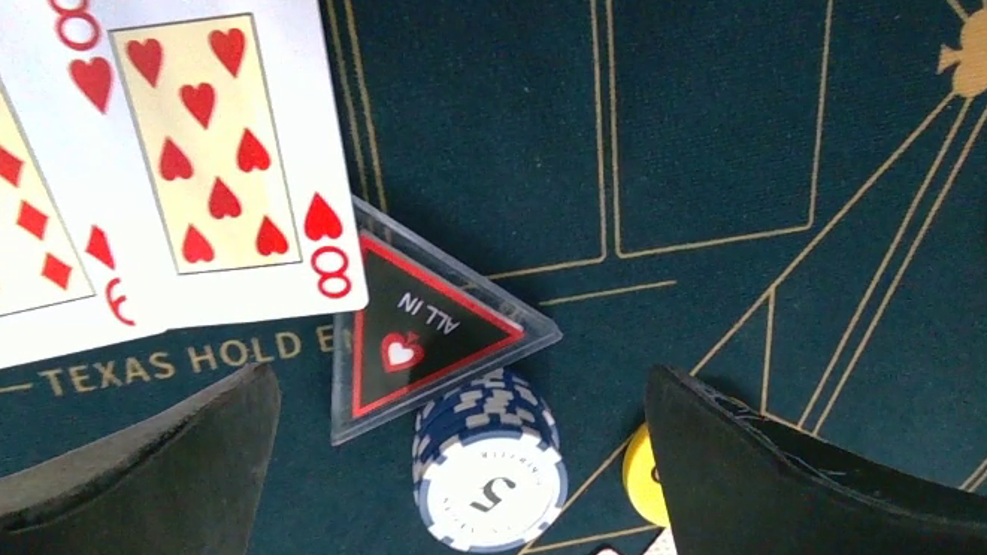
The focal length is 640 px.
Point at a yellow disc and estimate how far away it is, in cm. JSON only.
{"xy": [642, 482], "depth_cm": 20.8}
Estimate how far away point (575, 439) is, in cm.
20.5
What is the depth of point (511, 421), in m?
0.165
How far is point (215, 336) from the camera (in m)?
0.177
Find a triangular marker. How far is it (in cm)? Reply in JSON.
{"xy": [444, 328], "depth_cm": 17.4}
